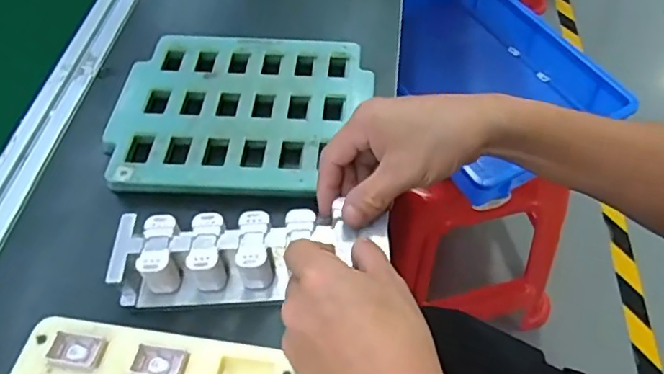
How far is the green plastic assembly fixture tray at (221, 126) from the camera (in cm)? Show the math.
Edges: (122, 88), (371, 97)
Real size: about 22.9 cm
Size in pixels = sqrt((371 - 122)^2 + (97 - 88)^2) = 249 px
Focal length: about 560 px
Distance from the camera = focal length * real size / size in pixels = 560 * 22.9 / 249 = 51.5 cm
